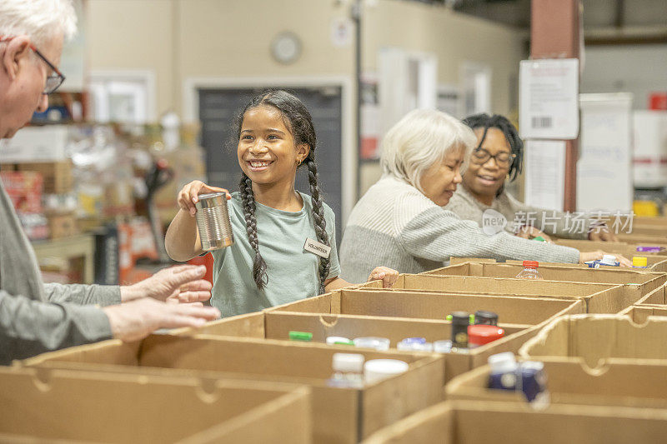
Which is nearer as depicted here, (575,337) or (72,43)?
(575,337)

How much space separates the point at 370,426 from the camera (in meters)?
1.22

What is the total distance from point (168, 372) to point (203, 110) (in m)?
8.55

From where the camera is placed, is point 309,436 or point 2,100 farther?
point 2,100

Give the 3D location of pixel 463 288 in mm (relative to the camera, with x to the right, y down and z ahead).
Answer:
(378, 193, 2422)

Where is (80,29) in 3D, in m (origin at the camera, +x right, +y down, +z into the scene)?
(-1.98, -1.51, 6.55)

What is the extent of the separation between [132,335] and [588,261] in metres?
1.83

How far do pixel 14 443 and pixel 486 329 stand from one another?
960mm

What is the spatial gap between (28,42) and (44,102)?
0.61 feet

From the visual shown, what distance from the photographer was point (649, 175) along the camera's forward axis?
788cm

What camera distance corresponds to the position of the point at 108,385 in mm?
1222

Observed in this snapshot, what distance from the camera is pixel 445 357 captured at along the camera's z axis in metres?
1.44

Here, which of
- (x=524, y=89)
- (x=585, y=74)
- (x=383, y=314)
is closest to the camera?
(x=383, y=314)

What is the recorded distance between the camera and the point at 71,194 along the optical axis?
5.84 meters

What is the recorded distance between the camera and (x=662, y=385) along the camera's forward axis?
136cm

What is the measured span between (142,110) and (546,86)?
6626mm

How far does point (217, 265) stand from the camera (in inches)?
99.9

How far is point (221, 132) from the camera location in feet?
31.6

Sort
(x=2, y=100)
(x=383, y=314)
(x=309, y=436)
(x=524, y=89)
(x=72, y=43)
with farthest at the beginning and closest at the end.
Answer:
1. (x=72, y=43)
2. (x=524, y=89)
3. (x=383, y=314)
4. (x=2, y=100)
5. (x=309, y=436)

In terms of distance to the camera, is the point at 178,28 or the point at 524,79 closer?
the point at 524,79

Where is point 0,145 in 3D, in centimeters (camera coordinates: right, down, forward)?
(-225, -52, 564)

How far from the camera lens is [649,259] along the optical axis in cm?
290

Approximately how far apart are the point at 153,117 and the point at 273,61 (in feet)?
4.92
